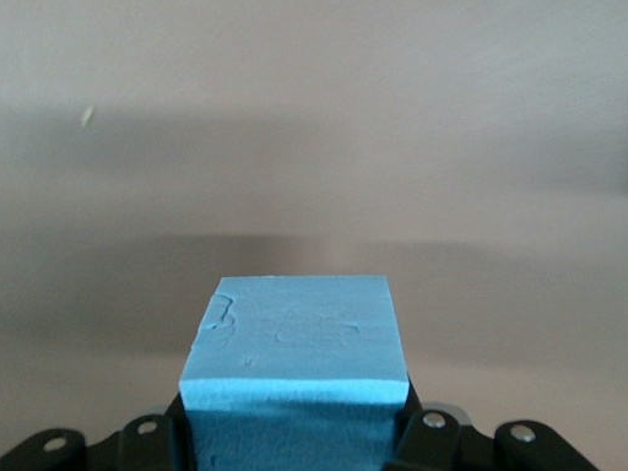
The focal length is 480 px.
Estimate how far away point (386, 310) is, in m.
0.152
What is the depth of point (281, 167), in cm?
25.2
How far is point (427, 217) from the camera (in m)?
0.258
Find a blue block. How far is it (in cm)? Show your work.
Pixel: (296, 380)
Edges: (179, 388), (409, 386)
Size in pixels = √((409 − 179)² + (388 − 386)²) = 230 px
Real size ≈ 5.9 cm
Distance = focal length × real size / size in pixels = 480 × 5.9 / 230 = 12.3 cm
